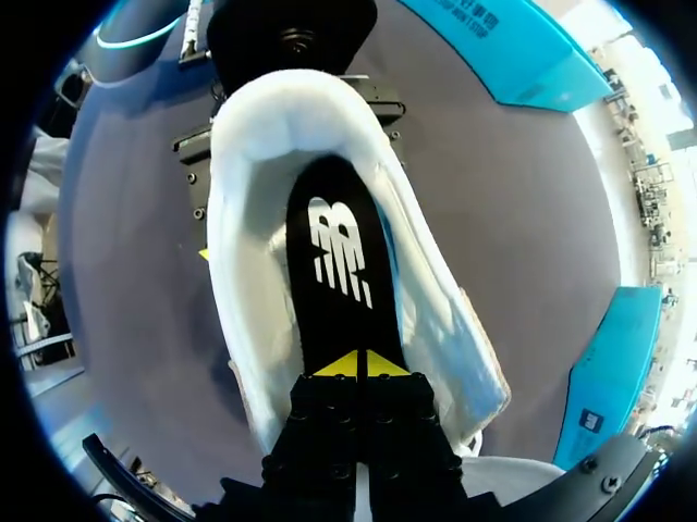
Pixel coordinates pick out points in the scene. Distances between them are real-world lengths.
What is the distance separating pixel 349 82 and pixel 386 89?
2.2 cm

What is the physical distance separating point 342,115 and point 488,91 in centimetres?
28.1

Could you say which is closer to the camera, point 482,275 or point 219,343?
point 219,343

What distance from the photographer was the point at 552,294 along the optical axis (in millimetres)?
206

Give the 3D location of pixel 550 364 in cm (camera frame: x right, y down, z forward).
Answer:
(24.9, 13.0, 21.0)

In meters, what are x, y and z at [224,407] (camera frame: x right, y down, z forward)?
(-0.116, 0.117, 0.139)

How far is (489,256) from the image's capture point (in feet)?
0.604

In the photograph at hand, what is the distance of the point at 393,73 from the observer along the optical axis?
0.554 feet

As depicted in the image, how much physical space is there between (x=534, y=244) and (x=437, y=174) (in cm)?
13.5

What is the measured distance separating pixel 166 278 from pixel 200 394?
0.100 meters

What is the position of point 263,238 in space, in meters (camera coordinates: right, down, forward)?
(-0.047, -0.013, 0.099)

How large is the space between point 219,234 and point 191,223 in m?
0.113

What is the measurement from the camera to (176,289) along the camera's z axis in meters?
0.134

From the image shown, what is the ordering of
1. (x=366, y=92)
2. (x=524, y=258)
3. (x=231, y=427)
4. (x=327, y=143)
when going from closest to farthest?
(x=327, y=143) → (x=366, y=92) → (x=231, y=427) → (x=524, y=258)

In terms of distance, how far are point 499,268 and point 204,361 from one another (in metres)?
0.267

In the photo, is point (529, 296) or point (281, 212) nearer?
point (281, 212)

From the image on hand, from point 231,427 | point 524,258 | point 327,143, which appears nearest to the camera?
point 327,143

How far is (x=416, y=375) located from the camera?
8.5 cm

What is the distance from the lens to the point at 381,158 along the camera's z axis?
2.74 inches

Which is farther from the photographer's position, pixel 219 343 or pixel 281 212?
pixel 219 343

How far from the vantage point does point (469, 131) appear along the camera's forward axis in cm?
18.3

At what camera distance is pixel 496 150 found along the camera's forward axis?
189 millimetres

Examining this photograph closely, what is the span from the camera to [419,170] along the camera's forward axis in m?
0.172
